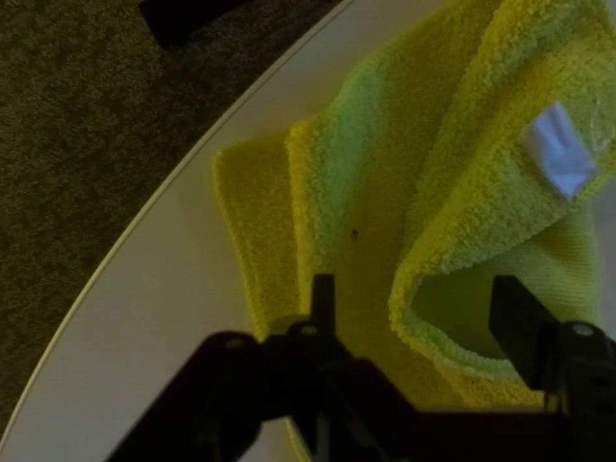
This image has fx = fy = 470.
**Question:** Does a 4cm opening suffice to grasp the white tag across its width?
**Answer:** yes

